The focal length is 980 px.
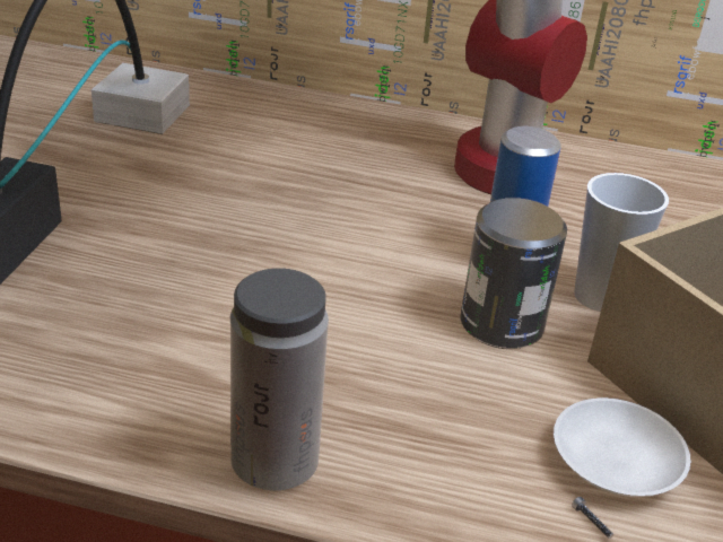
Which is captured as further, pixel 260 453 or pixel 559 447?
pixel 559 447

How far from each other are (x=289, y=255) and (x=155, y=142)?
262 mm

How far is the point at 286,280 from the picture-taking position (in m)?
0.626

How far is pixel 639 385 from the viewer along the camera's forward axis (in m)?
0.776

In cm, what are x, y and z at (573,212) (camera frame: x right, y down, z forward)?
(22.2, -6.1, 102.4)

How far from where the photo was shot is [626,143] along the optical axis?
1167 millimetres

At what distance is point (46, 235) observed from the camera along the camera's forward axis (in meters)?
0.912

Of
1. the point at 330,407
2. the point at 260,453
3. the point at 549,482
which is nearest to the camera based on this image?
the point at 260,453

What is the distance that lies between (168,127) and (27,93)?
0.191m

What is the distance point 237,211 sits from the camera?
977 mm

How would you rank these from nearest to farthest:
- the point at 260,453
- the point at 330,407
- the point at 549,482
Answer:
the point at 260,453 → the point at 549,482 → the point at 330,407

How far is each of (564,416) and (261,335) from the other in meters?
0.262

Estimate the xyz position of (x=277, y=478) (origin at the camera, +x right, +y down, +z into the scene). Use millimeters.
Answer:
(-57, 141, 666)

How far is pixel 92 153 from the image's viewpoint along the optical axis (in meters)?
1.054

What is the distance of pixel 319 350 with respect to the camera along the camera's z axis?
24.42 inches

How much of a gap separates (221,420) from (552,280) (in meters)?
0.290

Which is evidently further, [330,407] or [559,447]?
[330,407]

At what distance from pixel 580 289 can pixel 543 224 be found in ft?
0.404

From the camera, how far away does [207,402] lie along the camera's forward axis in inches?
29.45

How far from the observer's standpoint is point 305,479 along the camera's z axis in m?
0.680

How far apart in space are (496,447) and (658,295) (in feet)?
0.548

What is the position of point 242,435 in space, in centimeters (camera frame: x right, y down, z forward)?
(-8.0, 11.0, 65.4)
